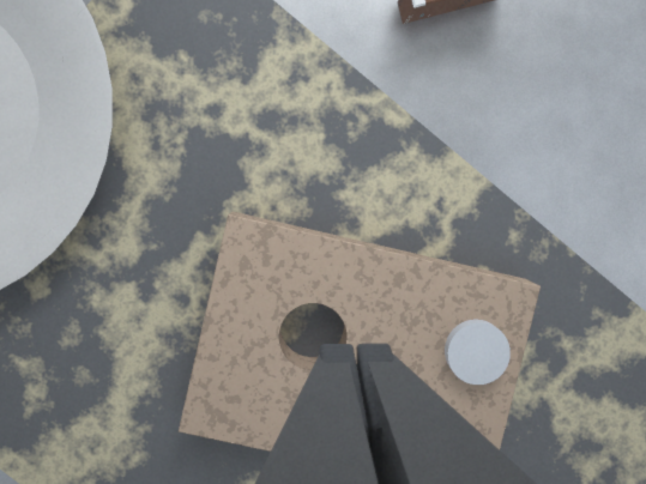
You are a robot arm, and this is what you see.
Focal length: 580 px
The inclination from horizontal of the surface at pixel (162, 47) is 0 deg.
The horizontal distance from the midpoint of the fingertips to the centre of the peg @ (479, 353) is 83 mm.
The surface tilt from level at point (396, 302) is 0 deg.
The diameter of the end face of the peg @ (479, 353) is 30 mm.
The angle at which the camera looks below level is 83 deg.
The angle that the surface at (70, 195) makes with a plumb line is 64 deg.
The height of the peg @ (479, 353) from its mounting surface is 6 mm.
